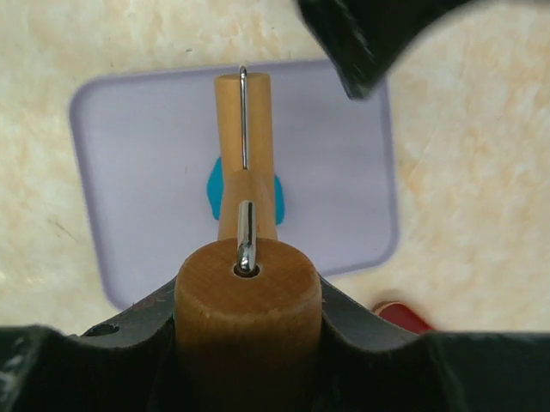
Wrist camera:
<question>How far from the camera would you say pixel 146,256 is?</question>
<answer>0.35 metres</answer>
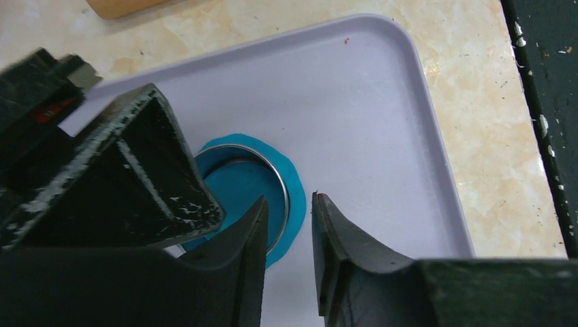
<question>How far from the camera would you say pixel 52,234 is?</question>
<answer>0.08 metres</answer>
